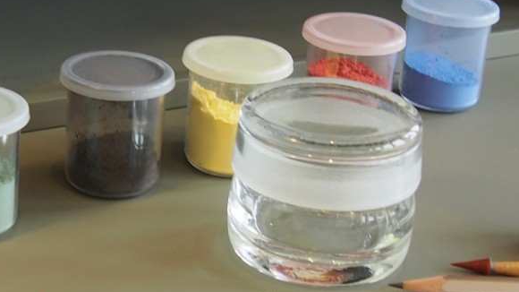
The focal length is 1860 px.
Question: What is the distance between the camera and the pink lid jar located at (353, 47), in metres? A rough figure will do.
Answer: 0.73

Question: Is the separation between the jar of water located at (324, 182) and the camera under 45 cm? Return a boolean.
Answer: False

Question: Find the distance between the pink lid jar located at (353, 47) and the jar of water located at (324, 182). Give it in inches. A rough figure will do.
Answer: 5

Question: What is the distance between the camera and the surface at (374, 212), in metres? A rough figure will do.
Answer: 0.63

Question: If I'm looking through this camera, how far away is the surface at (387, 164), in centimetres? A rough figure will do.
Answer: 62

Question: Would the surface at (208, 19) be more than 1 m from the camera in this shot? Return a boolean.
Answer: False

